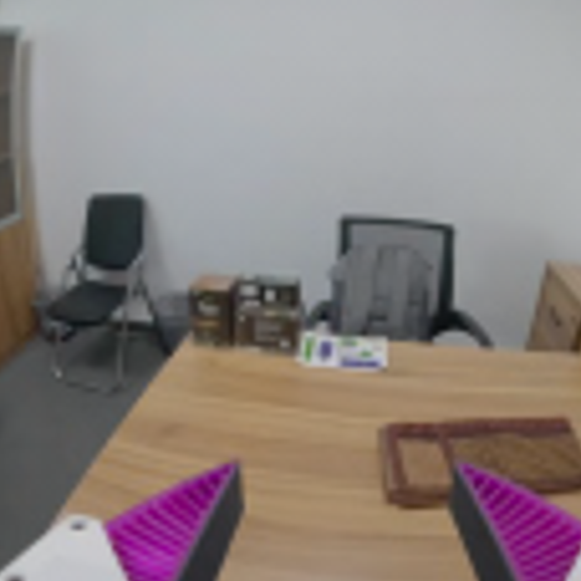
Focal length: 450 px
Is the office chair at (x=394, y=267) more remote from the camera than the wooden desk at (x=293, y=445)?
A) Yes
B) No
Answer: A
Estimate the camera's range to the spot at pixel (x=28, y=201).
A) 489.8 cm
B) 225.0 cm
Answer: B
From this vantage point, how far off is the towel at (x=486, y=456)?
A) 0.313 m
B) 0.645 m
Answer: B
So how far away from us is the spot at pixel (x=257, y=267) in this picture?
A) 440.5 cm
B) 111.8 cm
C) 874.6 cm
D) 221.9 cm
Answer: D
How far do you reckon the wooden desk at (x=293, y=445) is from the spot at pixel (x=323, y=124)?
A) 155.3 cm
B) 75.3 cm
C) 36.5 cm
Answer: A
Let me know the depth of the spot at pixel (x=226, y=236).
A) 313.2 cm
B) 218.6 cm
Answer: B
